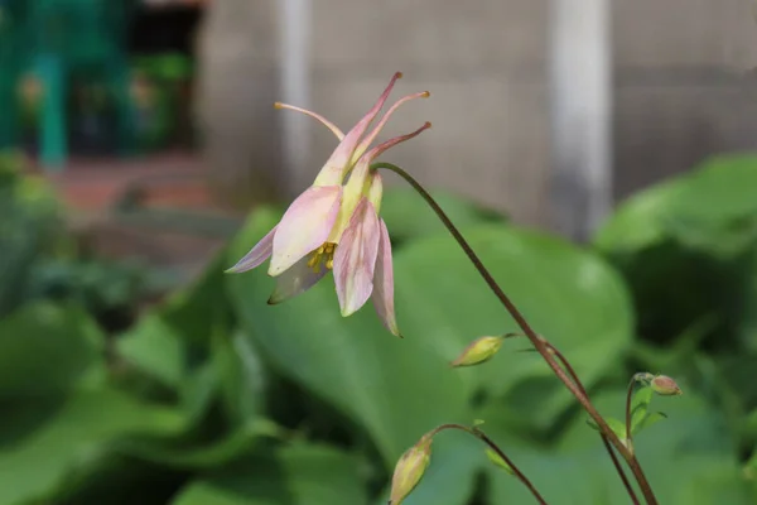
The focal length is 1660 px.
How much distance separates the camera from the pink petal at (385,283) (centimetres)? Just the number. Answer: 34.3
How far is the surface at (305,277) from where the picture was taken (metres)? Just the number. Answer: 0.355
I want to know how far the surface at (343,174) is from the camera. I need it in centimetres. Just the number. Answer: 34.8
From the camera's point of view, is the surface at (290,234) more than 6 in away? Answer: yep
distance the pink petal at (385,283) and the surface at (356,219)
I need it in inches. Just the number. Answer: 0.6
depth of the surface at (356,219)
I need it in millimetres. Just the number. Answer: 342
